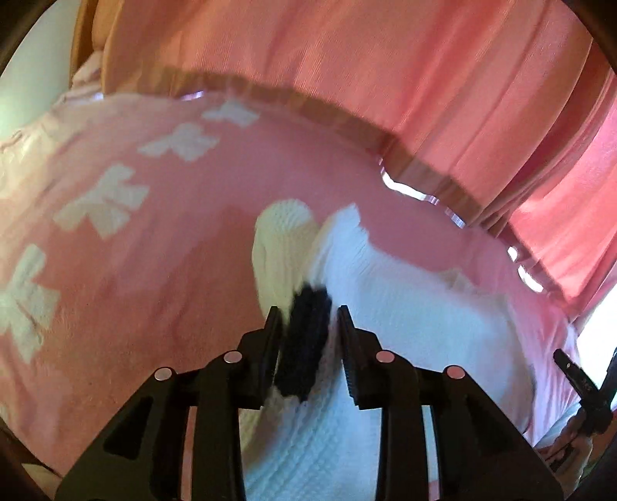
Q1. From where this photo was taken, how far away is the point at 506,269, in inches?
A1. 19.0 in.

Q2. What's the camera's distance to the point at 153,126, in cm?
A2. 28.2 cm.

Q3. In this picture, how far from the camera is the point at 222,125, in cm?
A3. 34.5 cm.

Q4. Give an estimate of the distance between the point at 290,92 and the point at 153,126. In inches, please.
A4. 10.3 in.

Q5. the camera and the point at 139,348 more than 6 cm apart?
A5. Yes.

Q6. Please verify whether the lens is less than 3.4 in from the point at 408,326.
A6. No.

